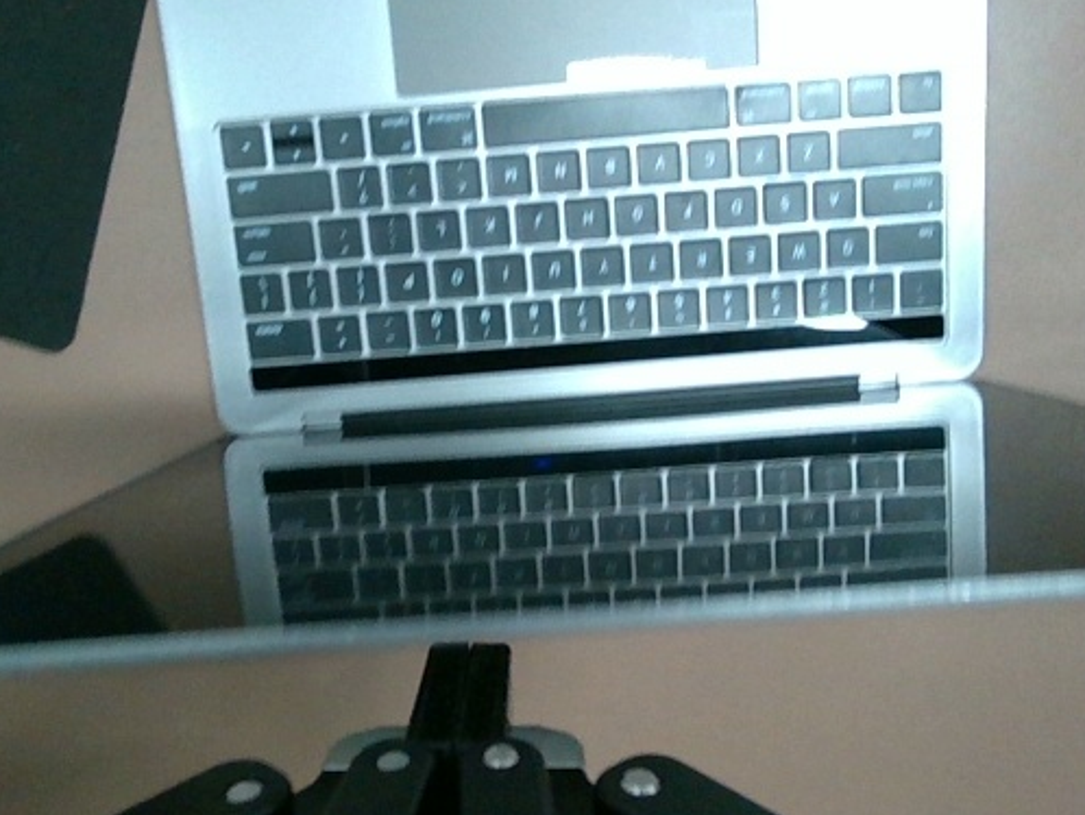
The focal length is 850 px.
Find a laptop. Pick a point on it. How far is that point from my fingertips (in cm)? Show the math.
Where the fingertips would meet: at (470, 694), depth ≈ 16.4 cm
Laptop: at (567, 131), depth ≈ 31.5 cm
Ahead = object depth - fingertip depth = 31.5 - 16.4 = 15.1 cm
Right of the fingertips ≈ 2.7 cm
Down from the fingertips ≈ -15.3 cm
Straight-line distance = √(ahead² + right² + down²) = √(15.1² + 2.7² + (-15.3)²) = 21.7 cm
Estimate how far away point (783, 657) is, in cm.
35.6
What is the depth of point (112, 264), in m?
0.330
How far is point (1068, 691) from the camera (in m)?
0.358
